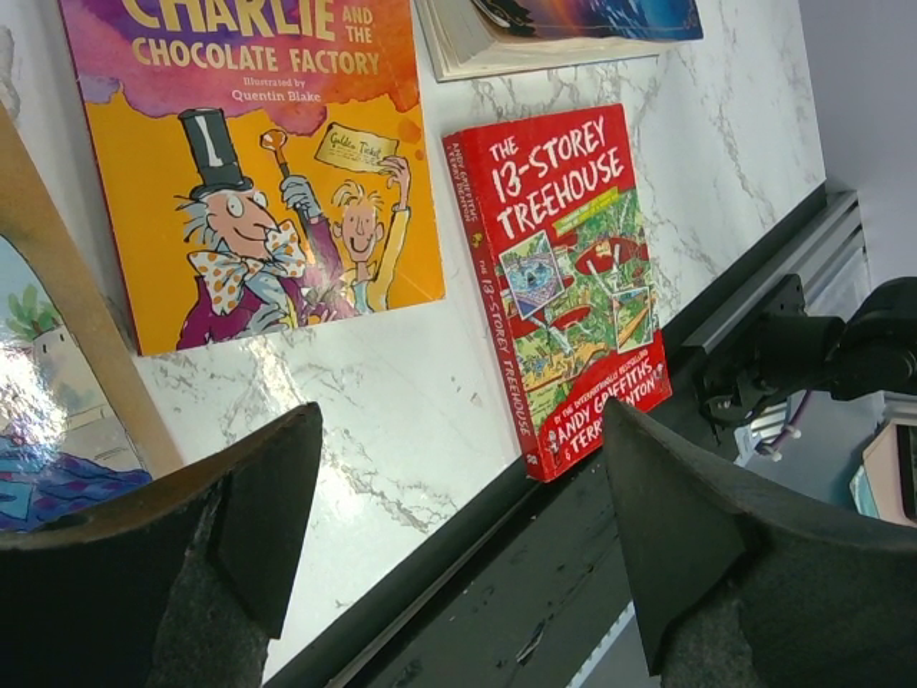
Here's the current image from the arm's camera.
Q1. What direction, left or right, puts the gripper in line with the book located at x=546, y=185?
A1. right

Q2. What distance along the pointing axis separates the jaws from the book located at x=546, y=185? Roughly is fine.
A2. 7 in

